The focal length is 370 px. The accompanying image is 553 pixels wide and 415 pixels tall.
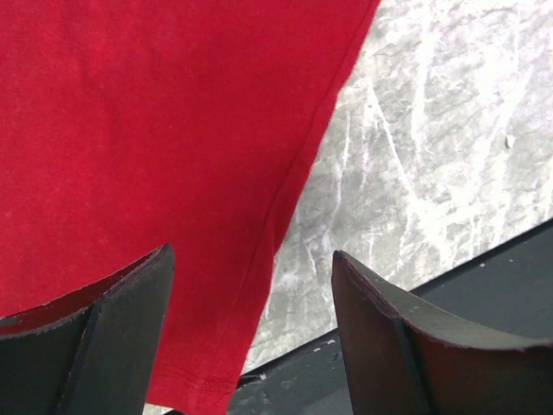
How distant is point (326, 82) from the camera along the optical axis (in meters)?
0.226

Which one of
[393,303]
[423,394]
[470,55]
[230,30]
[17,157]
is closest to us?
[423,394]

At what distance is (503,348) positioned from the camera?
4.3cm

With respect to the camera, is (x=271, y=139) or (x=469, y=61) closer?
(x=271, y=139)

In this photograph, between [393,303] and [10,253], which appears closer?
[393,303]

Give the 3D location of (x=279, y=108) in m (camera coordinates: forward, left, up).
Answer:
(0.220, -0.002, 0.059)

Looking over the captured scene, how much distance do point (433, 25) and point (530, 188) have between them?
145 mm

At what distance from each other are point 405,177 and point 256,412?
0.616 ft

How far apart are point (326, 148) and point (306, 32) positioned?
69mm

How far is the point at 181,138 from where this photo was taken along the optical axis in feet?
0.679

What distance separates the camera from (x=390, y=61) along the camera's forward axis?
0.779 feet

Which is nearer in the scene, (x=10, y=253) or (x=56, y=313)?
(x=56, y=313)

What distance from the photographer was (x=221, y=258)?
0.730 feet

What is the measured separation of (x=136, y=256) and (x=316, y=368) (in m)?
0.143

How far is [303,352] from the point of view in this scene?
250 millimetres

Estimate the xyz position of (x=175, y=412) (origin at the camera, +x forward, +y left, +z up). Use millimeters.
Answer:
(230, 64, -131)

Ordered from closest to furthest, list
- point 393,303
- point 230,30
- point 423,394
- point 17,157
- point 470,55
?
point 423,394, point 393,303, point 17,157, point 230,30, point 470,55

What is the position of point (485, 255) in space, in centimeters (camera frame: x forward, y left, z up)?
(28.3, -15.9, -3.7)

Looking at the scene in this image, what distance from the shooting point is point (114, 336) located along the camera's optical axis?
0.093 metres

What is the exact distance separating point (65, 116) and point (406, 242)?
0.739 feet

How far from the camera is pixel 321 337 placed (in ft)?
0.829

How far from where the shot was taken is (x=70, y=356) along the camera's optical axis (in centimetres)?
7.2

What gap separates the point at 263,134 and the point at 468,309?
20.6 cm
